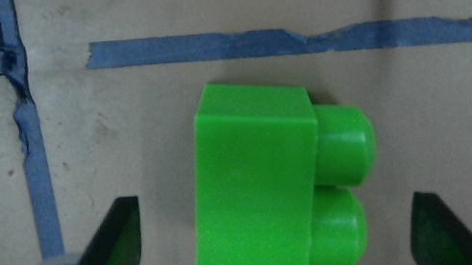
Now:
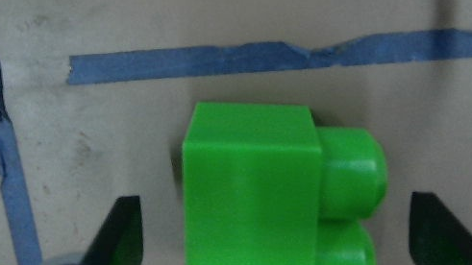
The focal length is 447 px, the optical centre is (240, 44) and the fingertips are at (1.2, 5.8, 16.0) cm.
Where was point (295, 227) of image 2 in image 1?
[293, 193]
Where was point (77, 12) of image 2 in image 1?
[97, 3]
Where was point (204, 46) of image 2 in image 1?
[211, 33]
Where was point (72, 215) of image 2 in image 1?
[89, 190]
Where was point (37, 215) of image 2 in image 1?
[57, 190]
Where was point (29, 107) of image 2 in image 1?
[52, 89]
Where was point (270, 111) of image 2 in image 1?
[271, 92]
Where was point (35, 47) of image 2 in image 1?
[58, 35]
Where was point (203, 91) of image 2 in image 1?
[210, 74]
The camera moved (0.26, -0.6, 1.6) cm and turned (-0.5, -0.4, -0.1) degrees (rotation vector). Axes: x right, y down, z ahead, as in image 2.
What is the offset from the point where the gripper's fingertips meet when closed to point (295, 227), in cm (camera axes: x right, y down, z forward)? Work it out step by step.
Match in image 1: (293, 193)
Lens distortion: small
Without the rotation = (293, 193) rotated by (0.5, 0.4, 0.1) degrees = (296, 189)
Shift in y = 189 − 227 = -38 px
Pixels from centre = 189 − 44 = 145 px
Depth = (focal length × move down − pixels from centre × move ahead) ÷ shift = (447 × (-0.6) − 145 × 1.6) ÷ (-38) = (-268.2 − 232) ÷ (-38) = -500.2 ÷ (-38) = 13.2 cm
Right of the camera = (x − centre x) × depth ÷ focal length = (295 − 240) × 13.2 ÷ 447 = 1.6 cm
Down from the camera = (y − centre y) × depth ÷ focal length = (227 − 44) × 13.2 ÷ 447 = 5.4 cm
Offset = (right, down, depth) − fingertips = (1.6, 5.4, 13.2) − (1.2, 5.8, 16.0) = (0.4, -0.4, -2.8) cm
Would the fingertips close on that exact spot? maybe
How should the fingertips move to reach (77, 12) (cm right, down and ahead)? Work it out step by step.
Match in image 1: (97, 3)
Lens distortion: small
Without the rotation = (97, 3) rotated by (0.5, 0.4, 0.1) degrees = (100, -1)
Shift in x = 100 − 77 = 23 px
Pixels from centre = 100 − 240 = -140 px
Depth = (focal length × move right − pixels from centre × move ahead) ÷ shift = (447 × 0.26 − (-140) × 1.6) ÷ 23 = (116.22 − (-224)) ÷ 23 = 340.22 ÷ 23 = 14.8 cm
Right of the camera = (x − centre x) × depth ÷ focal length = (77 − 240) × 14.8 ÷ 447 = -5.4 cm
Down from the camera = (y − centre y) × depth ÷ focal length = (12 − 44) × 14.8 ÷ 447 = -1.1 cm
Offset = (right, down, depth) − fingertips = (-5.4, -1.1, 14.8) − (1.2, 5.8, 16.0) = (-6.6, -6.9, -1.2) cm
Would the fingertips close on that exact spot? no
